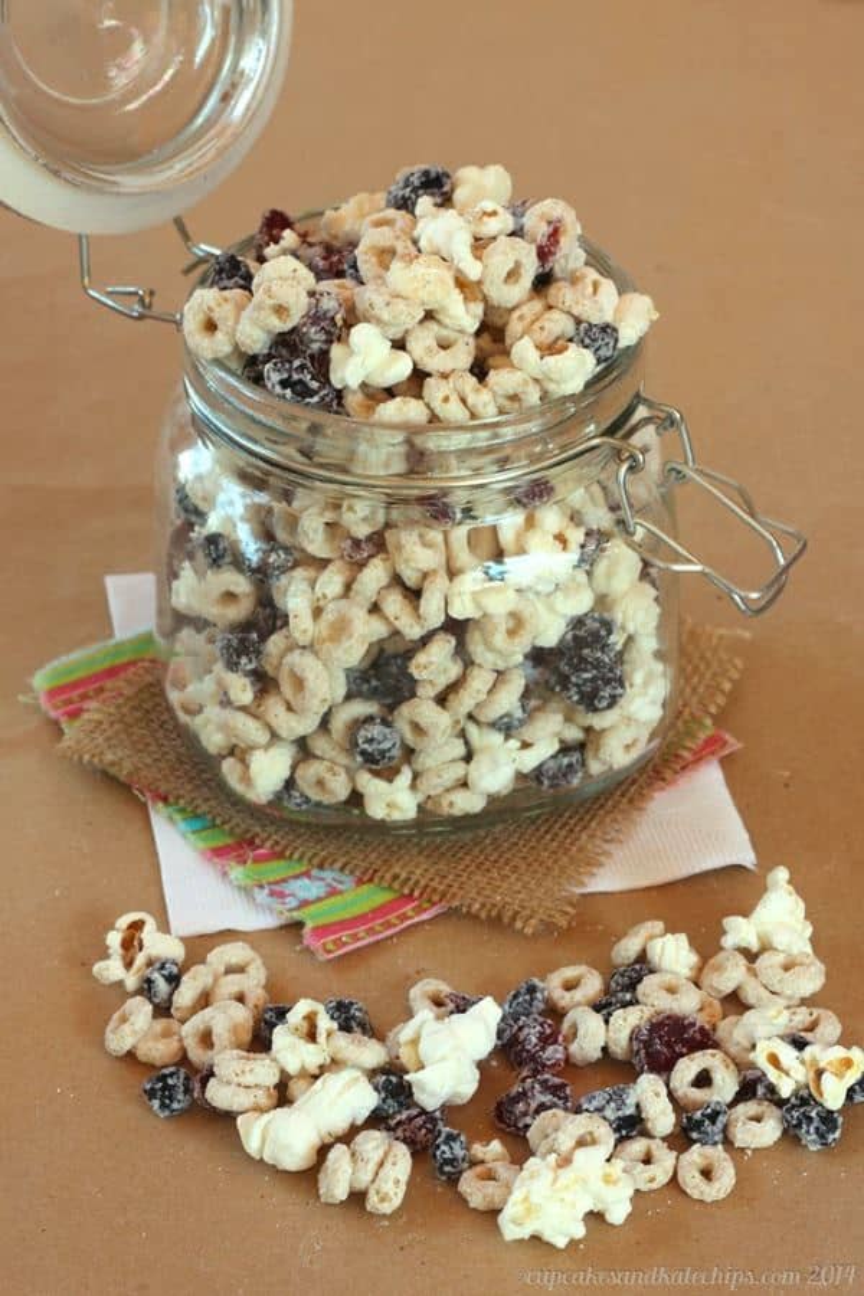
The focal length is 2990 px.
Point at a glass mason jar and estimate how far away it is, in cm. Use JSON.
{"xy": [422, 598], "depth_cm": 59.6}
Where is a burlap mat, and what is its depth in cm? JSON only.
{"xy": [418, 867], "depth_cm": 63.7}
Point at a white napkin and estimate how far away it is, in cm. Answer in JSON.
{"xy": [641, 854], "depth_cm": 64.4}
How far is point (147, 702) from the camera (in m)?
0.679
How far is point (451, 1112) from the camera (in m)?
0.587
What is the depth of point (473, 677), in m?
0.607
